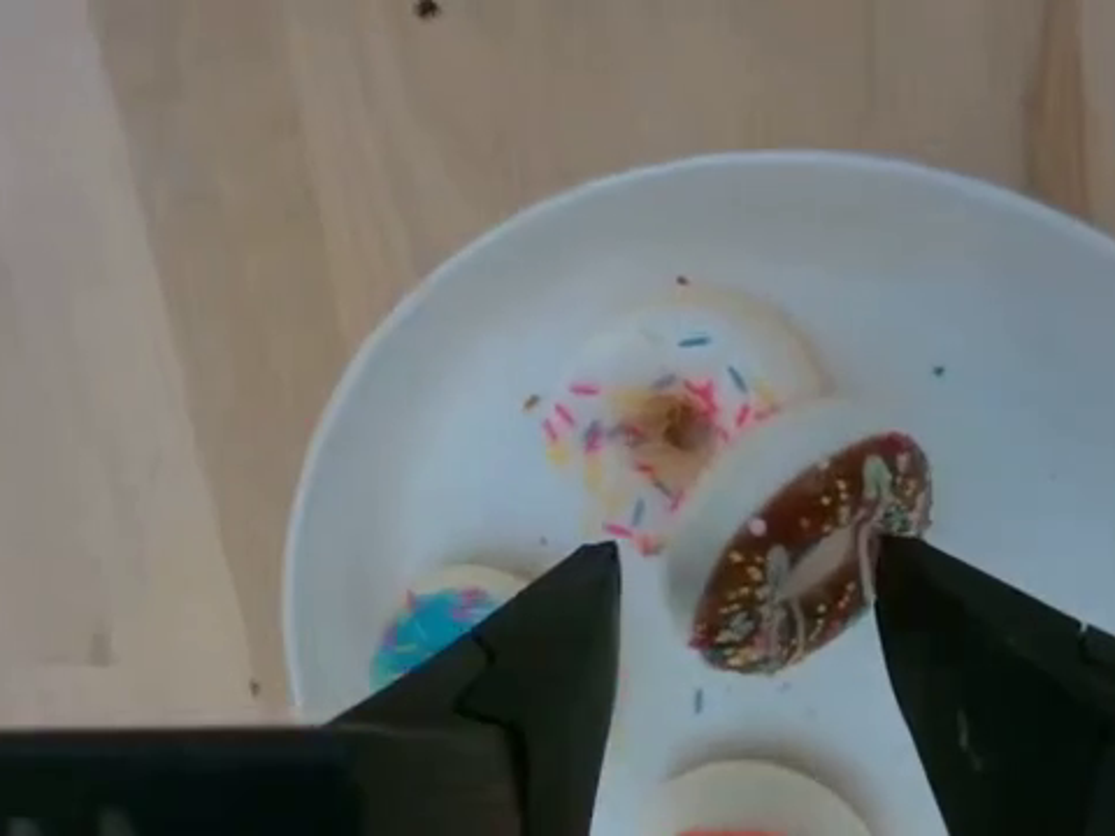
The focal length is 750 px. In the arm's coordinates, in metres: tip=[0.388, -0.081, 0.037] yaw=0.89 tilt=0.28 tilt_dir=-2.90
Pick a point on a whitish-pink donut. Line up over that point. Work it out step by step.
Whitish-pink donut: pixel (663, 423)
Where the gripper would land: (742, 555)
Gap right in the picture ≈ -0.016 m
Gap up in the picture ≈ 0.015 m
Picture right, in the arm's axes = (cos(yaw), sin(yaw)) = (cos(0.89), sin(0.89)) = (0.629, 0.777)
Picture up, in the arm's axes = (-sin(yaw), cos(yaw)) = (-0.777, 0.629)
Move = gap right × picture right + gap up × picture up = -0.016 × (0.629, 0.777) + 0.015 × (-0.777, 0.629) = (-0.022, -0.003) m
New position = tip + move = (0.388, -0.081) + (-0.022, -0.003) = (0.366, -0.084) m
Distance to move = √((-0.022)² + (-0.003)²) = 0.022 m
Lined up before the move (within 0.02 m)? 0.022 ≥ 0.02, so no
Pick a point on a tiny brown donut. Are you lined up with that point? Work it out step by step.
Tiny brown donut: pixel (811, 553)
Where the gripper would land: (742, 555)
Gap right in the picture ≈ 0.009 m
Gap up in the picture ≈ 0.000 m
Picture right, in the arm's axes = (cos(yaw), sin(yaw)) = (cos(0.89), sin(0.89)) = (0.629, 0.777)
Picture up, in the arm's axes = (-sin(yaw), cos(yaw)) = (-0.777, 0.629)
Move = gap right × picture right + gap up × picture up = 0.009 × (0.629, 0.777) + 0.000 × (-0.777, 0.629) = (0.006, 0.007) m
New position = tip + move = (0.388, -0.081) + (0.006, 0.007) = (0.394, -0.074) m
Distance to move = √(0.006² + 0.007²) = 0.009 m
Lined up (within 0.02 m)? 0.009 < 0.02, so yes
